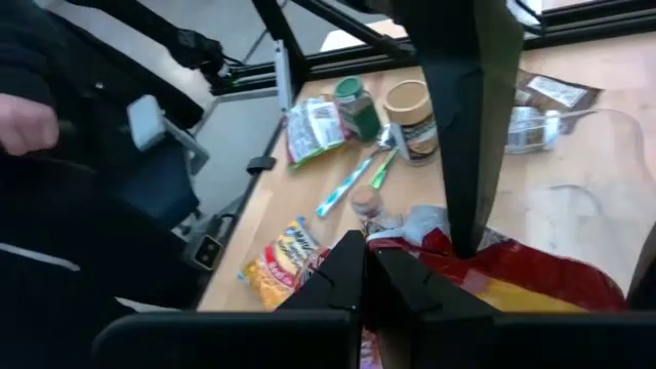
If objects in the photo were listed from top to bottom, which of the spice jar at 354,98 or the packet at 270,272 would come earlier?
the spice jar
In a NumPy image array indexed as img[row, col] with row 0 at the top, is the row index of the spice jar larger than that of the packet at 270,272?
no
